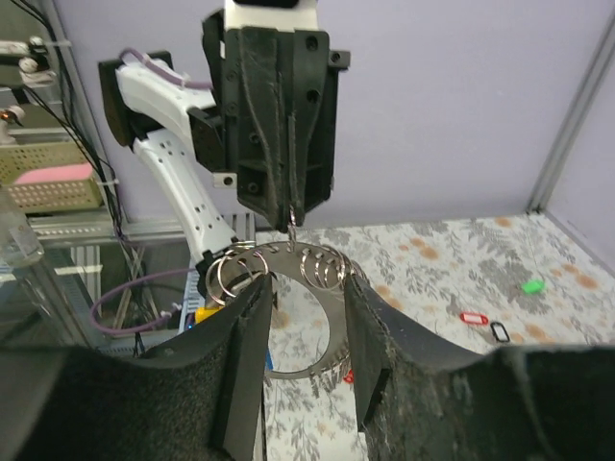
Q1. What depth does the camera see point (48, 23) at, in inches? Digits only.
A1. 23.3

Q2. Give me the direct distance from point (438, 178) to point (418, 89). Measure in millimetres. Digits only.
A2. 226

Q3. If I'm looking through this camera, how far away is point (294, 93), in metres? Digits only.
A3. 0.205

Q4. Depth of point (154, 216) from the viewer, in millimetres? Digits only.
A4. 851

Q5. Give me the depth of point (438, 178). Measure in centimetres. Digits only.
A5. 89.4

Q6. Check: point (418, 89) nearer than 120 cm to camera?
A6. Yes

